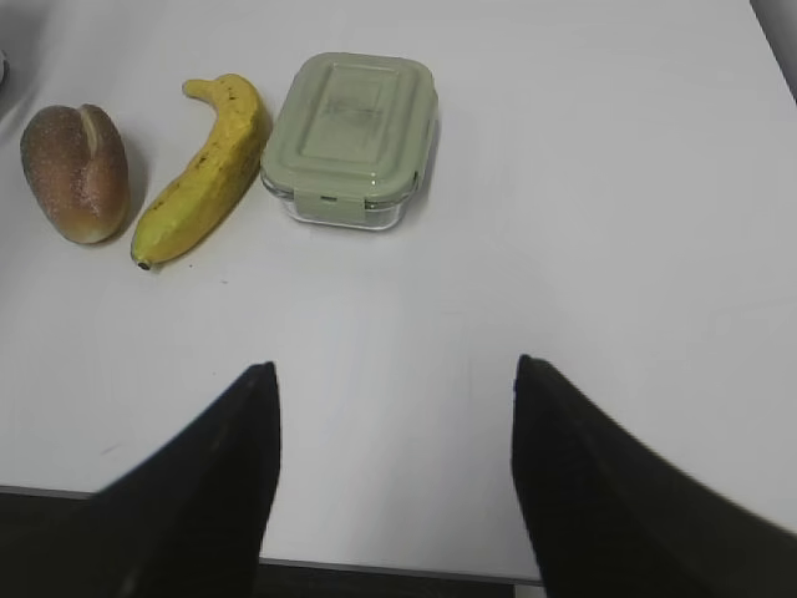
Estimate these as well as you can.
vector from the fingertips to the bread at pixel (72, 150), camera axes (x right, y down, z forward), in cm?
[-21.4, -10.8, 28.3]

